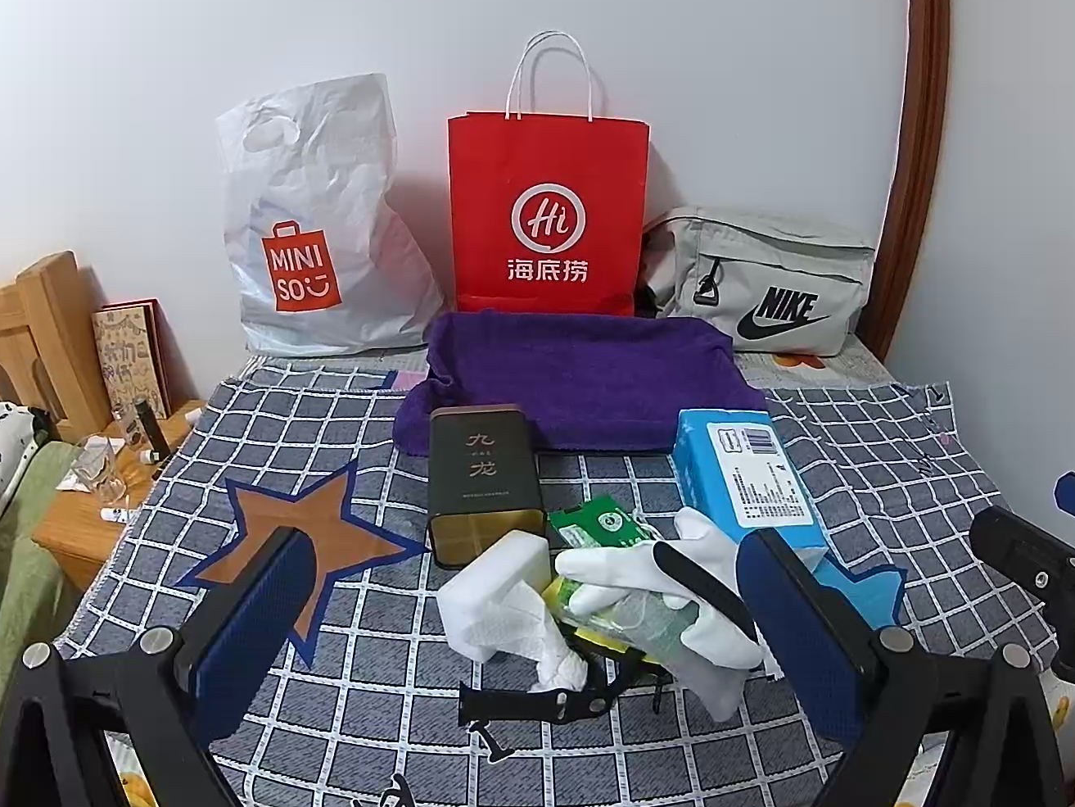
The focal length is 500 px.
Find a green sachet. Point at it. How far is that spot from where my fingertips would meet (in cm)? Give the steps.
Where the fingertips would meet: pixel (527, 519), depth ≈ 13.1 cm
Green sachet: pixel (598, 524), depth ≈ 33.1 cm
Forward = object depth - fingertip depth = 33.1 - 13.1 = 20.0 cm
Right of the fingertips ≈ 4.8 cm
Down from the fingertips ≈ 5.7 cm
Distance = √(forward² + right² + down²) = √(20.0² + 4.8² + 5.7²) = 21.3 cm
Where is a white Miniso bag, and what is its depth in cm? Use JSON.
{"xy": [315, 229], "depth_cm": 46.7}
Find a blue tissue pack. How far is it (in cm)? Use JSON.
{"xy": [757, 475], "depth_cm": 36.0}
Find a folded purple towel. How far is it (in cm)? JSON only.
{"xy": [577, 385], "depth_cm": 55.2}
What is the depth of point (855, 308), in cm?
60.7
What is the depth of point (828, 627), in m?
0.067
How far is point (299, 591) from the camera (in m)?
0.094
